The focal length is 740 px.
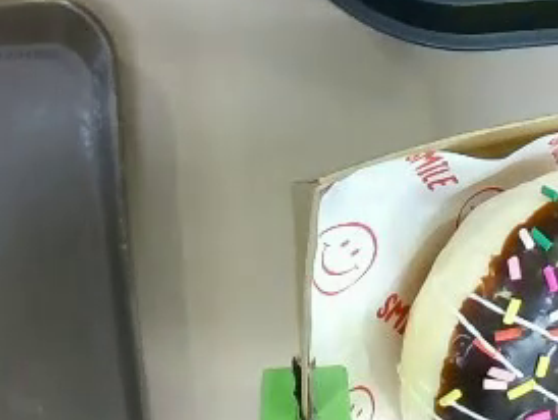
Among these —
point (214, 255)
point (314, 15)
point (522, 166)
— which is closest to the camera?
point (522, 166)

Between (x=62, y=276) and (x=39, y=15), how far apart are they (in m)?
0.124

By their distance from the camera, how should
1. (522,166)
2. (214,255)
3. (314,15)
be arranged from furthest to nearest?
(214,255) > (314,15) > (522,166)

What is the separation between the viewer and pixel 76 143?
33.2cm

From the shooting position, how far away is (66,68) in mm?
324

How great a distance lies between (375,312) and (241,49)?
0.640ft

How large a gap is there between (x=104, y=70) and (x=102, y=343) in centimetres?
13.4

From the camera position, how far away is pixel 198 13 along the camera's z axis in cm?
31.8

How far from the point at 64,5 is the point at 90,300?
0.141 meters

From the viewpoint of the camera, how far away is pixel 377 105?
1.066ft

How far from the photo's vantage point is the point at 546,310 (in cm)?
14.7

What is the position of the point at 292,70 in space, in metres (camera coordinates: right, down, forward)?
(0.006, -0.062, 0.323)

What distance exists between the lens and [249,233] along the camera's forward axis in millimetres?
341

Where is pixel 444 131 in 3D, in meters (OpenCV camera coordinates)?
(0.075, -0.035, 0.327)

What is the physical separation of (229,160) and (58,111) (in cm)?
8.3

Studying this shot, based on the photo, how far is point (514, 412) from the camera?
15.2 cm

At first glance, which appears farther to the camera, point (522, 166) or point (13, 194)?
point (13, 194)

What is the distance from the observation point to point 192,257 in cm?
34.6

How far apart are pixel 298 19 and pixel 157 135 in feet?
0.270

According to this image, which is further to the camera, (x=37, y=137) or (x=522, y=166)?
(x=37, y=137)

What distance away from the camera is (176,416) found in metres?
0.368

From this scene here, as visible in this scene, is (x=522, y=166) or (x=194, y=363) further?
(x=194, y=363)

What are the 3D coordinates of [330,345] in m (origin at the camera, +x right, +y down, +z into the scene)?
(0.011, 0.028, 0.152)
